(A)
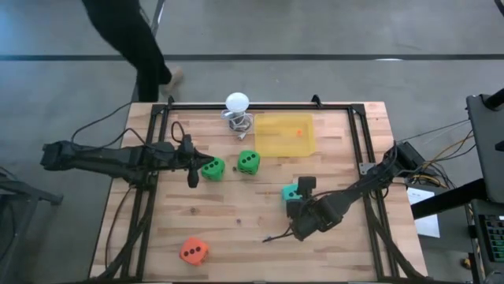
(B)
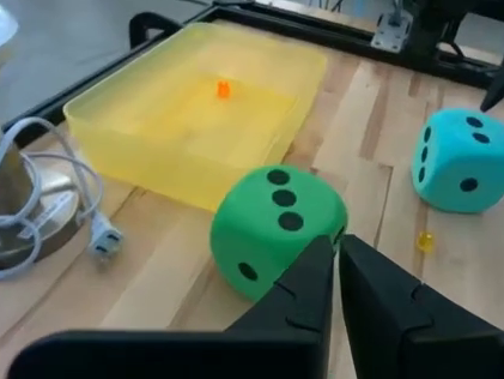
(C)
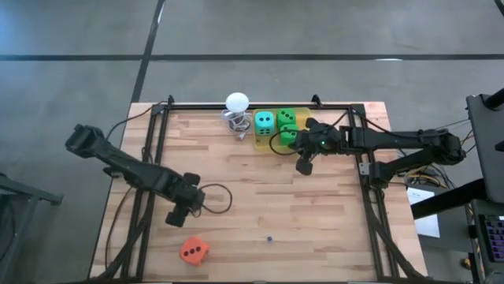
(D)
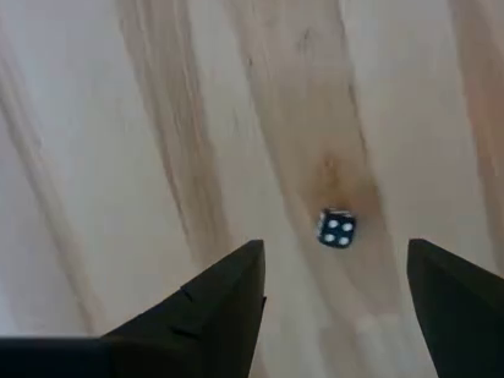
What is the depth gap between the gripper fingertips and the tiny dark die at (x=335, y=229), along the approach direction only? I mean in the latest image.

4.8 centimeters

